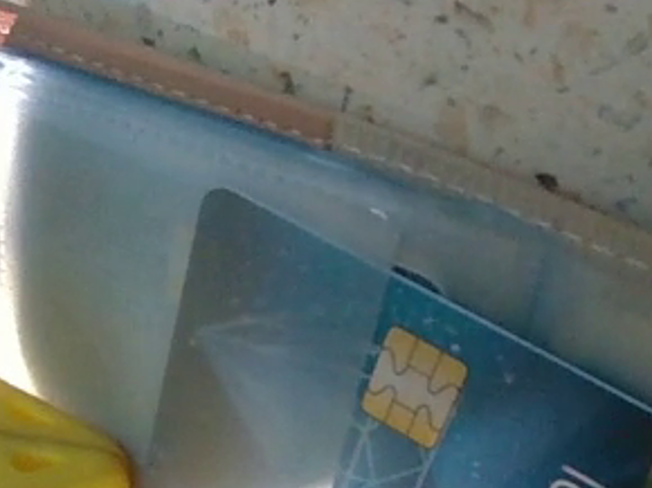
[request] Depth-wise, which is further back, the point at (133, 428) or the point at (342, 462)? Answer in a sentence.
[reply] Between the point at (133, 428) and the point at (342, 462), the more distant from the lens is the point at (133, 428).
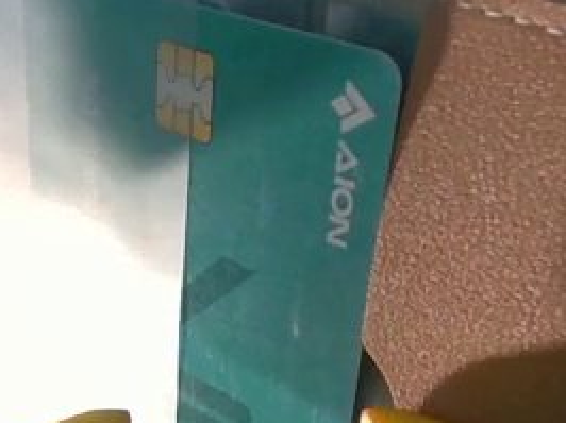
[request] Depth-wise, which is further back, the point at (122, 156) or the point at (50, 281)? Answer in a sentence.
[reply] Between the point at (122, 156) and the point at (50, 281), the more distant from the lens is the point at (50, 281).
